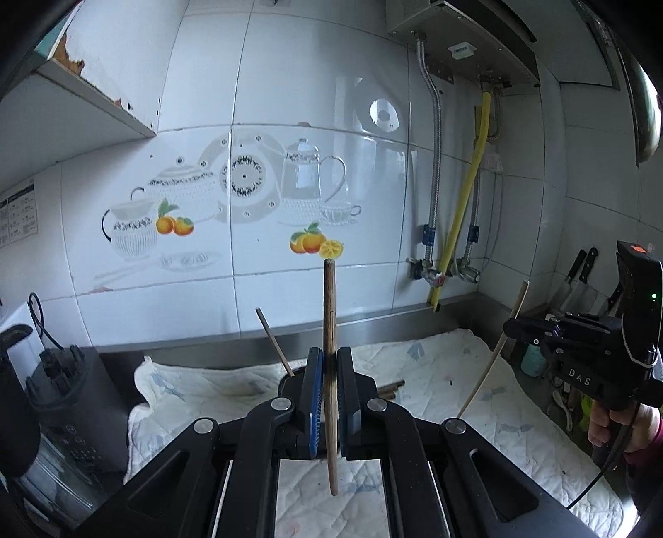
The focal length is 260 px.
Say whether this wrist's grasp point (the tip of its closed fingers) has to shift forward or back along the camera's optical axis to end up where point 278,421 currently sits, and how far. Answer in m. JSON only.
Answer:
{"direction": "back", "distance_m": 0.057}

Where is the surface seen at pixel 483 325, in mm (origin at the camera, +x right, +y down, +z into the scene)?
(452, 114, 663)

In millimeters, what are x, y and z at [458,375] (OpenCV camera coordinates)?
(289, 200, 507)

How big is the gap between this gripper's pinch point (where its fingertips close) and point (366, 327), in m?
0.410

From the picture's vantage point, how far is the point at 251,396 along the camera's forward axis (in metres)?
0.440

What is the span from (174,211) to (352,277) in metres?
0.351

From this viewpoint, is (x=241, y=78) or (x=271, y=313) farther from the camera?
(x=271, y=313)

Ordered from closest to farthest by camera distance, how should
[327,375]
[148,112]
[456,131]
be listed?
[327,375] < [148,112] < [456,131]

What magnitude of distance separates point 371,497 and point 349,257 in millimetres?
417

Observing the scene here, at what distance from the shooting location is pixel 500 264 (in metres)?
0.608

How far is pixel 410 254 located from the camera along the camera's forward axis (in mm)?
542

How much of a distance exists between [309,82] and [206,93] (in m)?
0.174

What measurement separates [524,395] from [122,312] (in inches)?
33.48

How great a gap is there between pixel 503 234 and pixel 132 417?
0.963 m

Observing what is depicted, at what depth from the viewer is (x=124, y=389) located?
0.337 metres

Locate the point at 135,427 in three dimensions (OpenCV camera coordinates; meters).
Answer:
(-0.350, 0.249, 0.301)

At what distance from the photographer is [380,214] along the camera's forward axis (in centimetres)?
47.8

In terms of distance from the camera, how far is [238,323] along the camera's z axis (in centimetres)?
44.8

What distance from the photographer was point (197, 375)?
1.336 feet

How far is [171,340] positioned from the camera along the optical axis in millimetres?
400

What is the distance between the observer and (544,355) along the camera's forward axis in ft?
0.508

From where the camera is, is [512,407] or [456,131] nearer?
[512,407]

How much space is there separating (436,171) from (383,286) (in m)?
0.268

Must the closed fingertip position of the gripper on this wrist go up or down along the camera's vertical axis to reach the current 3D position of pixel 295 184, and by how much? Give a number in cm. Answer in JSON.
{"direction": "up", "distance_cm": 20.6}

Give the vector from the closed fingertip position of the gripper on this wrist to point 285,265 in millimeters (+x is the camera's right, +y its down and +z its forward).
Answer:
(-81, -73, 313)

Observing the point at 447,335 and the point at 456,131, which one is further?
the point at 447,335

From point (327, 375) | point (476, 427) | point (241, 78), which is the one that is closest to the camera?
point (327, 375)
